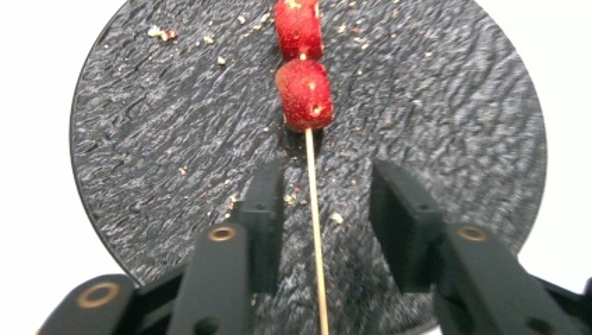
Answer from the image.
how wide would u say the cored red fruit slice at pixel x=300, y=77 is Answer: about 0.7 inches
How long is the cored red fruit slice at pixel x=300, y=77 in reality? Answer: about 1.1 inches
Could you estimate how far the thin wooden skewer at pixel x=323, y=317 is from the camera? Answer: about 4.1 inches
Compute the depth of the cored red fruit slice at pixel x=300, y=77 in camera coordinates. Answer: about 4.3 inches
